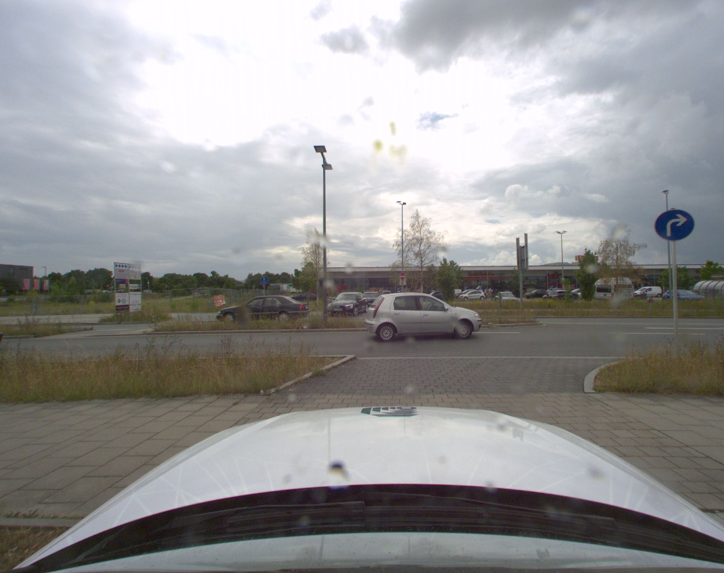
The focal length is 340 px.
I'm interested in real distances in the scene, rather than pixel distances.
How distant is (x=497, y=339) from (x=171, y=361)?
8688 mm

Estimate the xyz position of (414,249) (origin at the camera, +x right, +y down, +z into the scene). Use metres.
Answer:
(4.40, -3.00, 27.30)

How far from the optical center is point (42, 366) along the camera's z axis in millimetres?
6404

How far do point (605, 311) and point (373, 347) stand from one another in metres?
16.1

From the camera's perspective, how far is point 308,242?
29.2 m

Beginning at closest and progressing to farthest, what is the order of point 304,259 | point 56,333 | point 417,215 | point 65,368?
point 65,368, point 56,333, point 417,215, point 304,259

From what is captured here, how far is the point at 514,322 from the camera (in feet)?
45.0

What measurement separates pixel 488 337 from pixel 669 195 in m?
31.7

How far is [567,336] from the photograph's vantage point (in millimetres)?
10486

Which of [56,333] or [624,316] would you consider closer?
[56,333]

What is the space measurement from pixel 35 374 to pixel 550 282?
81.1m

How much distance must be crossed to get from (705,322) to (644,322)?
2.56m

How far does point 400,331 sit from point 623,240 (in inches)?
242

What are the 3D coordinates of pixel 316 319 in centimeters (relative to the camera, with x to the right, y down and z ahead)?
(-170, 125, 1328)

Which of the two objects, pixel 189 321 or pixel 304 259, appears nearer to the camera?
pixel 189 321

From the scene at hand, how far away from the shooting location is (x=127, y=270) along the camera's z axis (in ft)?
71.4

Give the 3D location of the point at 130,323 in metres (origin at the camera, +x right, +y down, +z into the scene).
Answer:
(-12.88, 2.00, 20.03)

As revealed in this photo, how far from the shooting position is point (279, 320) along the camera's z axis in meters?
14.2

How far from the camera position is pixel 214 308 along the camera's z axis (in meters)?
28.4

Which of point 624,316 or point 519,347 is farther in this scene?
point 624,316

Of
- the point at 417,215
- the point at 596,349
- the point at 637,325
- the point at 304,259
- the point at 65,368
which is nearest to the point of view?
the point at 65,368

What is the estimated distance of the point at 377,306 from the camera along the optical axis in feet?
34.3

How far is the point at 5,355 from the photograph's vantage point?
790 cm
